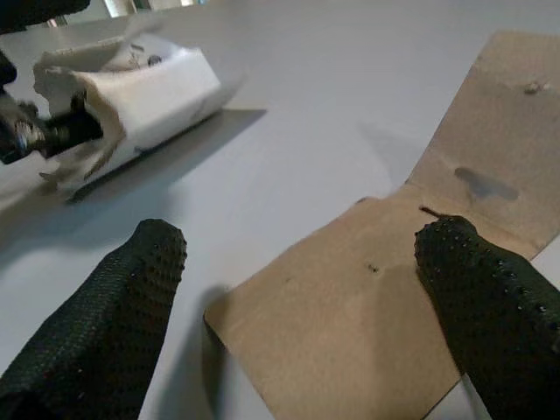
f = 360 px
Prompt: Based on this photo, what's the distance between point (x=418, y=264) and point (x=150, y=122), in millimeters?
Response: 146 mm

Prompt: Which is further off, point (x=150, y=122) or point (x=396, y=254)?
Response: Point (x=150, y=122)

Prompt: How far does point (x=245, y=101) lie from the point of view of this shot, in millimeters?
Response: 266 mm

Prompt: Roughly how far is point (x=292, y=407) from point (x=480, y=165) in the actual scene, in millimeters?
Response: 112 mm

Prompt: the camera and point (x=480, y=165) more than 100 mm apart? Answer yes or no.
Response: Yes

